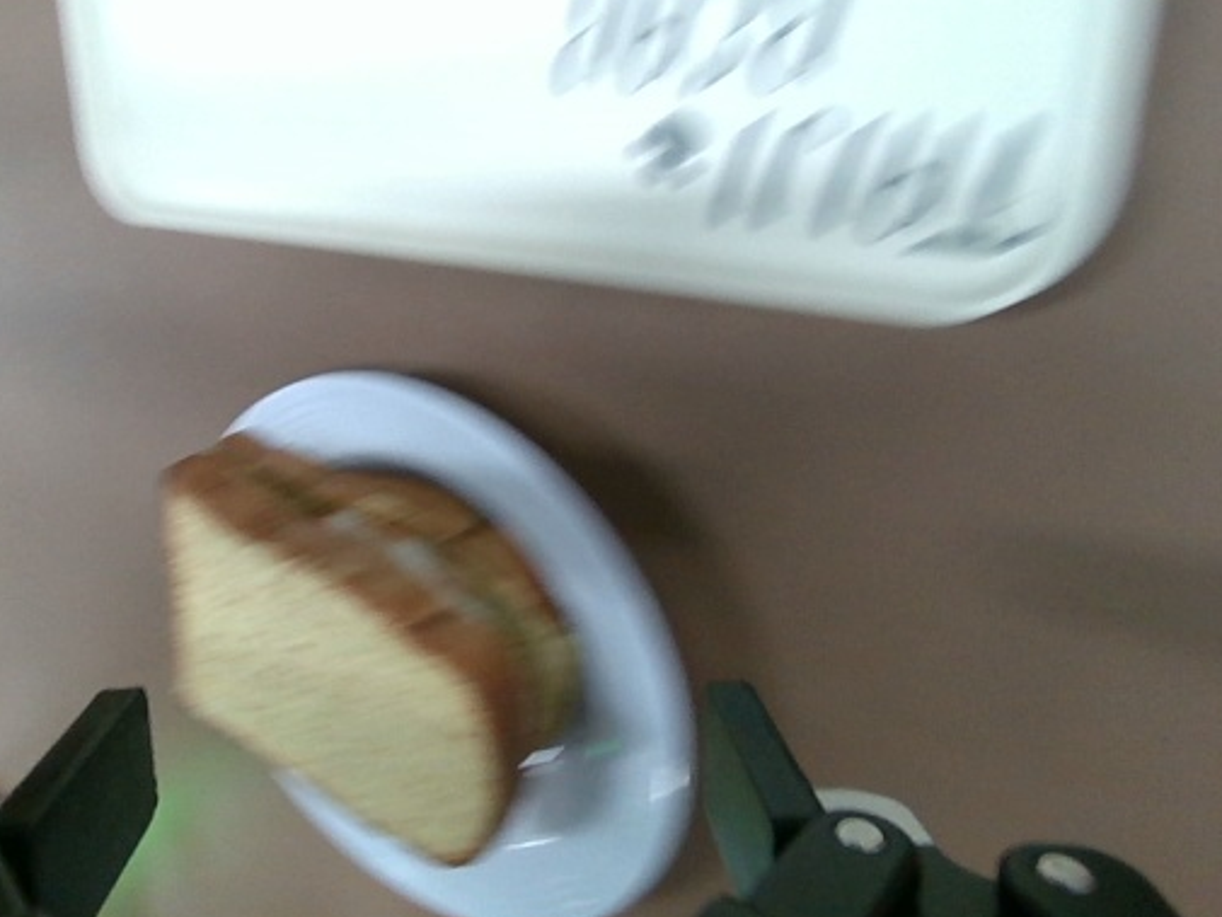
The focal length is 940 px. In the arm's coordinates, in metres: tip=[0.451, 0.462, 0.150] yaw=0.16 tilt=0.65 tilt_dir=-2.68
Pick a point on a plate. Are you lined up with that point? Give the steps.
Plate: at (596, 823)
Where the gripper would land, going straight down: (747, 434)
Gap right in the image ≈ -0.032 m
Gap up in the image ≈ -0.139 m
Image right, in the arm's axes = (cos(yaw), sin(yaw)) = (cos(0.16), sin(0.16)) = (0.987, 0.159)
Image up, in the arm's axes = (-sin(yaw), cos(yaw)) = (-0.159, 0.987)
Move = gap right × image right + gap up × image up = -0.032 × (0.987, 0.159) + (-0.139) × (-0.159, 0.987) = (-0.009, -0.142) m
Target = tip + move = (0.451, 0.462) + (-0.009, -0.142) = (0.442, 0.320) m
Length of the move = √((-0.009)² + (-0.142)²) = 0.142 m
Lined up (within 0.02 m)? 0.142 ≥ 0.02, so no
